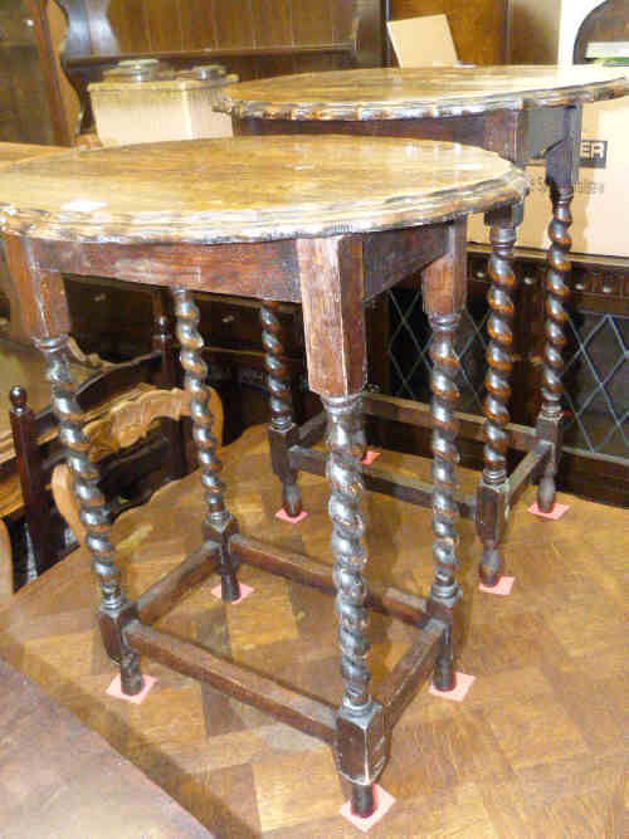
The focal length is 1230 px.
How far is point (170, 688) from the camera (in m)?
1.857
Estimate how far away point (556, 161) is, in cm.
195.7
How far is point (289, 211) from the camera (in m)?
1.285
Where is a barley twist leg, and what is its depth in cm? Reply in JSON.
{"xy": [93, 513], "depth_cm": 169.4}
